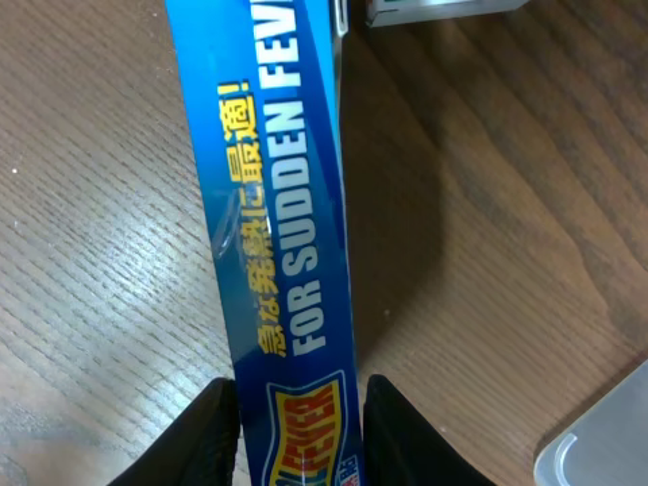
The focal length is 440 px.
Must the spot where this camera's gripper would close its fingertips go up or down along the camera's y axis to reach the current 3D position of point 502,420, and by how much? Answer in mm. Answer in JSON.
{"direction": "down", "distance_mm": 47}

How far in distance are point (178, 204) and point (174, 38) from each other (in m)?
0.117

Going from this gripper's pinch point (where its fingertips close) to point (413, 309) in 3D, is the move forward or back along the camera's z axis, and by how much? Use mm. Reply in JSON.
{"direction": "forward", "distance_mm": 95}

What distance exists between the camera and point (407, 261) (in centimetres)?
18.3

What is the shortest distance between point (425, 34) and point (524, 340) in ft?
0.433

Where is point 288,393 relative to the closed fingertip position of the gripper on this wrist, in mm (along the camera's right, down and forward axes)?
(2, -9, -21)

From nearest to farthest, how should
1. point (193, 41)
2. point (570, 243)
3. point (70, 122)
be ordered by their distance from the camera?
point (193, 41), point (70, 122), point (570, 243)

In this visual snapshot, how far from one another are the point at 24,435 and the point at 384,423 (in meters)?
0.203

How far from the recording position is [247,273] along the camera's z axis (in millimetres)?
68

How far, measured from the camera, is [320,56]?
0.209 ft

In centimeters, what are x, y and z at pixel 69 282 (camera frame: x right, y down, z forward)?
(-10.8, 1.7, 17.6)

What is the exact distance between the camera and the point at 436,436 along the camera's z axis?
6.8cm

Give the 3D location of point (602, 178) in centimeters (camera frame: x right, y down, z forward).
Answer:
(10.7, -2.5, 17.8)

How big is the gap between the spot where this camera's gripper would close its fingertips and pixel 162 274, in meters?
0.104

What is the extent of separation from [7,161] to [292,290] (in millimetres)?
157

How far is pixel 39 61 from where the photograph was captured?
15.3 centimetres

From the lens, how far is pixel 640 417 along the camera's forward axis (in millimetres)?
207

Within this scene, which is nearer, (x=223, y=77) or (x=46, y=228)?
(x=223, y=77)

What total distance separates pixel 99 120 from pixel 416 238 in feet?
0.433

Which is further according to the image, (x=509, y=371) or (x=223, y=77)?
(x=509, y=371)

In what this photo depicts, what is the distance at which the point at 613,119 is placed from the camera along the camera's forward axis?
6.75 inches

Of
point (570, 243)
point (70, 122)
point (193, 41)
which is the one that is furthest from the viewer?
point (570, 243)

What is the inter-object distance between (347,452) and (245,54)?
2.75 inches

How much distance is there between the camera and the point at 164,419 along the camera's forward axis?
19.7cm

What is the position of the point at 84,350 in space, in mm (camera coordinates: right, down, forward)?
(-106, 47, 185)

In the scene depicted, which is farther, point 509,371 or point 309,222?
point 509,371

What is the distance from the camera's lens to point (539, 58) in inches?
6.45
